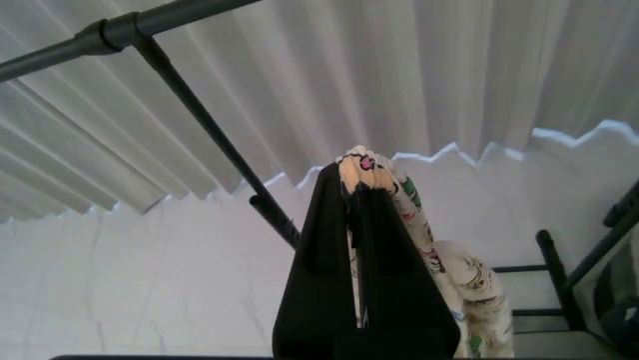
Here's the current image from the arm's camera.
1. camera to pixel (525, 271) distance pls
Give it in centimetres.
109.5
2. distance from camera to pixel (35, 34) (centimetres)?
101.4
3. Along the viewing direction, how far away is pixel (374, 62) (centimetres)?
110.2
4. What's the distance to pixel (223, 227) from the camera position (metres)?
1.586
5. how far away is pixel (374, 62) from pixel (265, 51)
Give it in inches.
14.7
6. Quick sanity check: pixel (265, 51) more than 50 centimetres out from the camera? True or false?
true
